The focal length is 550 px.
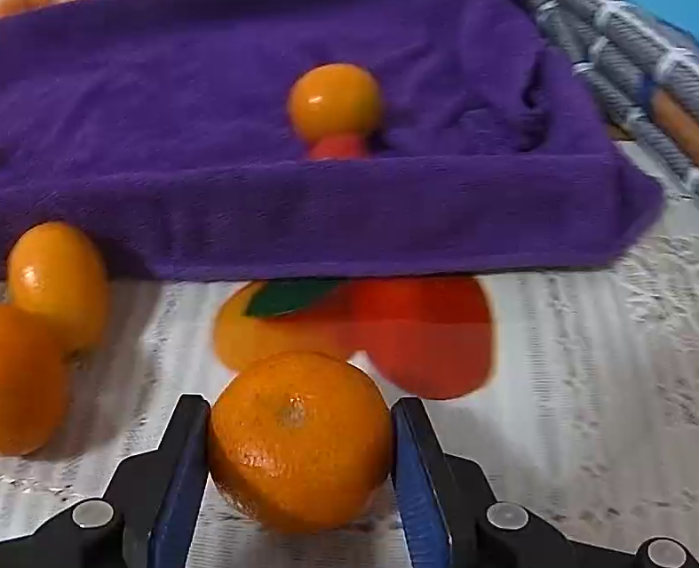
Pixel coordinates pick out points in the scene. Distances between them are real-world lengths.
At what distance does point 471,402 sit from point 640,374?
0.175ft

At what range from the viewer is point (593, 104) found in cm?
17.5

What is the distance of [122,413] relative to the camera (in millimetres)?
142

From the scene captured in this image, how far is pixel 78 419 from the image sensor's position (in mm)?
140

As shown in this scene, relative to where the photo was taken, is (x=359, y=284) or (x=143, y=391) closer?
(x=143, y=391)

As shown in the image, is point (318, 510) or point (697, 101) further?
point (697, 101)

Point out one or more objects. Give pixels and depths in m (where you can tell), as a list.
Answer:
- purple towel [202, 95]: 0.245 m
- red fruit [339, 148]
- small orange [335, 101]: 0.191 m
- lace tablecloth [601, 380]

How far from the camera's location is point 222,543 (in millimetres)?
118

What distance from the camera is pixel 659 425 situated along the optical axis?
0.434ft

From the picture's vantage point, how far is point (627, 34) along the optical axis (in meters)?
0.19

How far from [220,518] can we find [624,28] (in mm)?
236

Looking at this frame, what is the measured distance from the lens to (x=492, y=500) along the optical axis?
0.09m

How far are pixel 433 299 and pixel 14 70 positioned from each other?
0.979 feet

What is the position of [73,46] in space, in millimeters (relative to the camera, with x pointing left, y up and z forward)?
(171, 150, 289)

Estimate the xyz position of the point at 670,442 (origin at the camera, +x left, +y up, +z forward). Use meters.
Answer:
(-0.090, -0.044, 0.129)

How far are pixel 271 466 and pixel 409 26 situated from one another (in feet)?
0.84

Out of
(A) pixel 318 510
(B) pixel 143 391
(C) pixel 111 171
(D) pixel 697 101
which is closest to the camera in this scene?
(A) pixel 318 510

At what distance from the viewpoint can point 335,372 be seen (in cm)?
11.3
